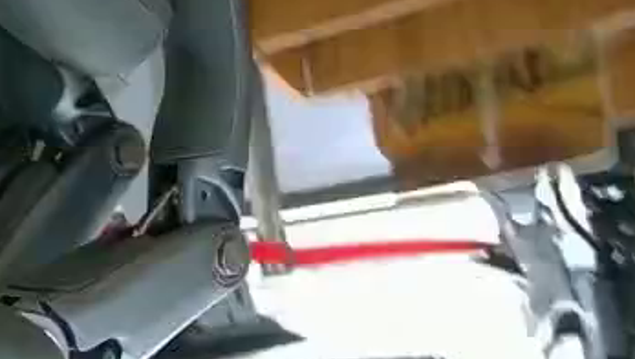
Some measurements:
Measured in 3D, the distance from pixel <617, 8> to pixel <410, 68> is 54 millimetres.
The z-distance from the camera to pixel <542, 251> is 1940 millimetres.
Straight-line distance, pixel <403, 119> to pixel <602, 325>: 1856 millimetres.
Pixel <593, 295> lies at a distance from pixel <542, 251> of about 149 millimetres.
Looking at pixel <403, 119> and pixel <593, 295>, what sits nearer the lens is pixel <403, 119>.
